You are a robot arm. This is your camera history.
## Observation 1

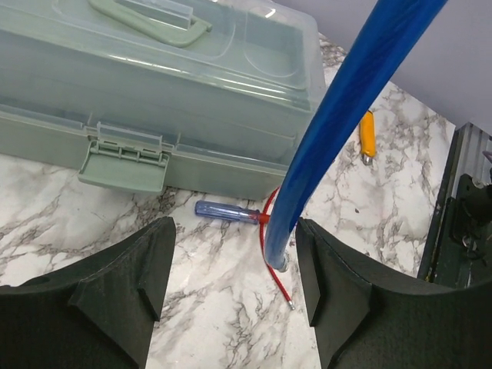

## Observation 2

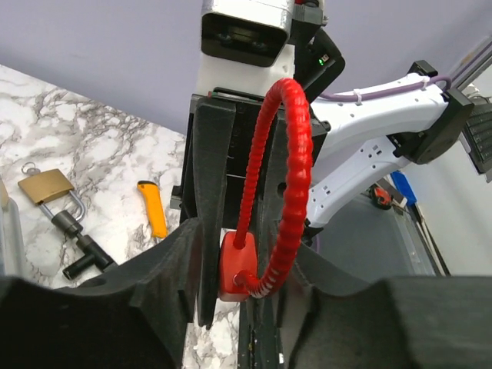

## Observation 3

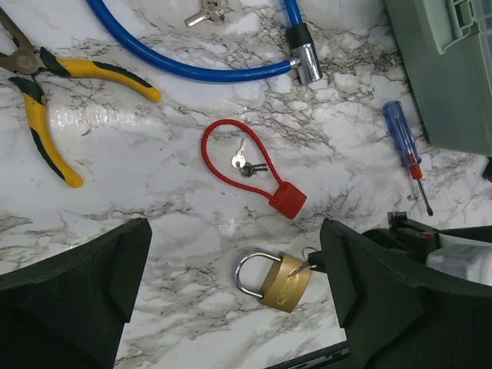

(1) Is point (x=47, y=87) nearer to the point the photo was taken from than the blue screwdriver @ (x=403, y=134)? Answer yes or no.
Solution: Yes.
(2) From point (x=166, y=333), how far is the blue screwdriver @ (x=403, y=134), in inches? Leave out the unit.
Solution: 15.3
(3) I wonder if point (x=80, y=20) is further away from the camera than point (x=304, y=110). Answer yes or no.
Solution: No.
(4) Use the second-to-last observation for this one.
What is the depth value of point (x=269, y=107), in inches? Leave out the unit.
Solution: 4.1
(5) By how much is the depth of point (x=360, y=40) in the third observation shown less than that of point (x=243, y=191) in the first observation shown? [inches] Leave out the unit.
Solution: 2.9
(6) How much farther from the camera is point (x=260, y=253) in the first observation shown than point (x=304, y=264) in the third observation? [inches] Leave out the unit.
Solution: 2.7
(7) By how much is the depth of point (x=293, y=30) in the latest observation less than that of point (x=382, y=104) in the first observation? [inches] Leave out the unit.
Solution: 16.4
